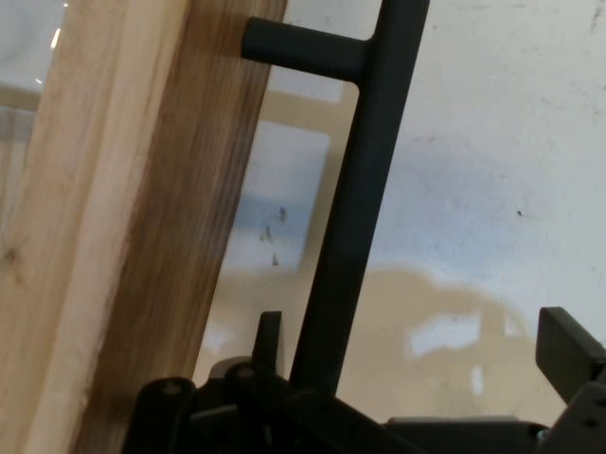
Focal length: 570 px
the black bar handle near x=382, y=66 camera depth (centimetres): 16.2
